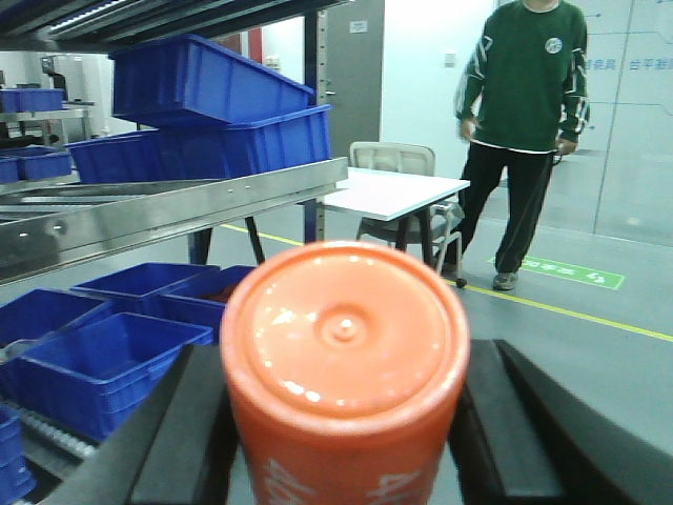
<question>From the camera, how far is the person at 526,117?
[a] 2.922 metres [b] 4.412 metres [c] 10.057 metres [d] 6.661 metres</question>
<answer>a</answer>
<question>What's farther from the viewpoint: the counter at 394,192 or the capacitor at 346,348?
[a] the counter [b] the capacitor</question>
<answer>a</answer>
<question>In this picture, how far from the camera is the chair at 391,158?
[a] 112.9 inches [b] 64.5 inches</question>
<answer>a</answer>
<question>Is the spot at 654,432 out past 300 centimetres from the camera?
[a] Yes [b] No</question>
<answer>b</answer>
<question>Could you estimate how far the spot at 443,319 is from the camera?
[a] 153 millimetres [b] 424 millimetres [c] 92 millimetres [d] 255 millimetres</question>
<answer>c</answer>
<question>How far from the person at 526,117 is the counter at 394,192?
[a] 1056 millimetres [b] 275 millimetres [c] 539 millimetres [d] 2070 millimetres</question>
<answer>a</answer>
